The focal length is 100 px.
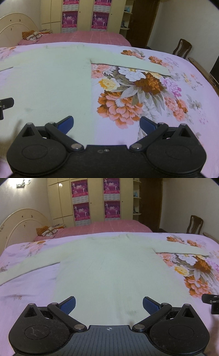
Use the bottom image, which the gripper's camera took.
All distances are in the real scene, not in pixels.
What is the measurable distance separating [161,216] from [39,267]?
3901 millimetres

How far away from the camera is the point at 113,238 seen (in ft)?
1.508

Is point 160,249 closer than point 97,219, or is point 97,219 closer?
point 160,249

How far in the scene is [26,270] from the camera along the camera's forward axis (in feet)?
0.984

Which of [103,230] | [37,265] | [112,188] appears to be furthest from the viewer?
[112,188]

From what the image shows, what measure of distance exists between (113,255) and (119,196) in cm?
246.6

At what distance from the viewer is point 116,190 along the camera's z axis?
1.892 meters

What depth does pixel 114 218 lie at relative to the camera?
2394mm

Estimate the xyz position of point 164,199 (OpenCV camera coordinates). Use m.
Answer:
(1.822, -2.415, 2.412)

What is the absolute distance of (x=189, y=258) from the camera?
1.102ft

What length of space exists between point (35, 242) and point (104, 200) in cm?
223.7

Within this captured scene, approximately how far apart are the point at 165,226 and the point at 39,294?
3766mm

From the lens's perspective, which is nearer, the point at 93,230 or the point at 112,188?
the point at 93,230

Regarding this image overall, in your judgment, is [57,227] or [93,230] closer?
[93,230]

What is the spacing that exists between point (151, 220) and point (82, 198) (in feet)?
7.590

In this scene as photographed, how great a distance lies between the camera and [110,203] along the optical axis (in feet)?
6.992

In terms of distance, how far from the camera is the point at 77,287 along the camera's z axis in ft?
0.795

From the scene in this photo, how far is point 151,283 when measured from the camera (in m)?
0.241

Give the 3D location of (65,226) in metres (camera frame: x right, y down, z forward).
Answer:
(-1.153, -1.191, 2.305)

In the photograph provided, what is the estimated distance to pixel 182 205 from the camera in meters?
1.768

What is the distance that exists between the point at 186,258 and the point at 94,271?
37.2 cm

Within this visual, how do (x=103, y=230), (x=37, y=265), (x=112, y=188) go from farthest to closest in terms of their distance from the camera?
(x=112, y=188)
(x=103, y=230)
(x=37, y=265)

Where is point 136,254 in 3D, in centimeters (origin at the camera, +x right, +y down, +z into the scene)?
(9.4, -5.9, 34.7)
